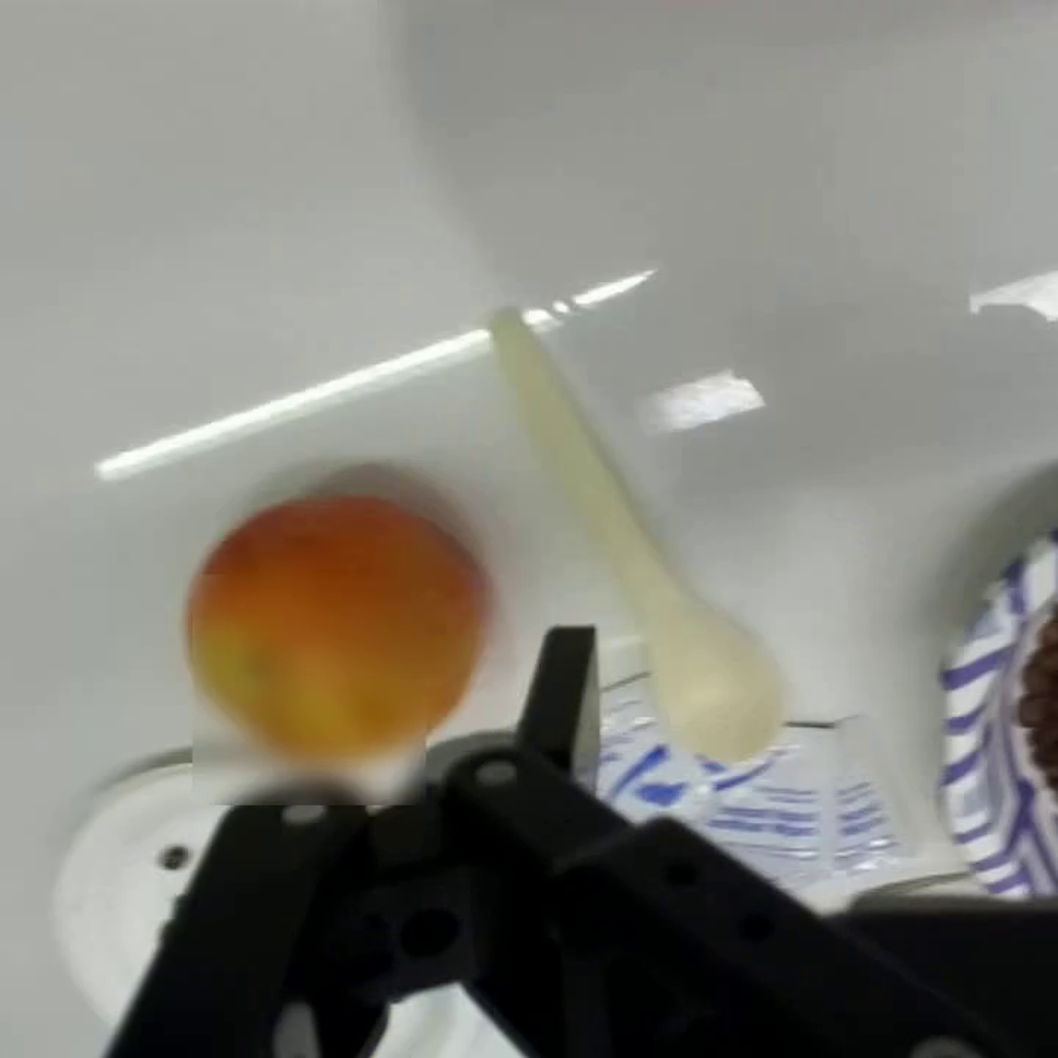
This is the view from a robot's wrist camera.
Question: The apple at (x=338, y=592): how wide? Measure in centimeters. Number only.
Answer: 7.7

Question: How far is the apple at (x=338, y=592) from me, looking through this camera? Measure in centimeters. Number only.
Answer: 27.1

